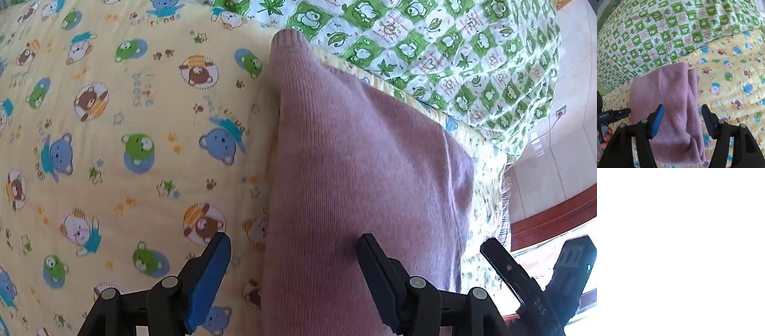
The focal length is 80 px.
Please determine how far apart the point at x=707, y=142 and the garment at x=668, y=93 are. Use centimetres.
14.8 centimetres
Please determine how far apart the yellow sheet at x=741, y=84 and the green-and-white checked quilt at x=657, y=32 are. Use centimetres.
32.1 centimetres
Please determine how far apart the point at x=620, y=70 and the point at x=697, y=139 are. Use centimetres.
45.1 centimetres
Please determine how far apart the point at x=671, y=138 and the point at x=661, y=87 are. Use centimetres.
12.4 centimetres
Please determine how far apart the point at x=688, y=59 and the point at x=717, y=106 are. Use centimetres.
18.9 centimetres
Depth estimate for the yellow sheet at x=741, y=84, please. Use centimetres.
16.1 centimetres
am i right that the garment at x=668, y=93 is further from camera than the green-and-white checked quilt at x=657, y=32
(Y/N)
N
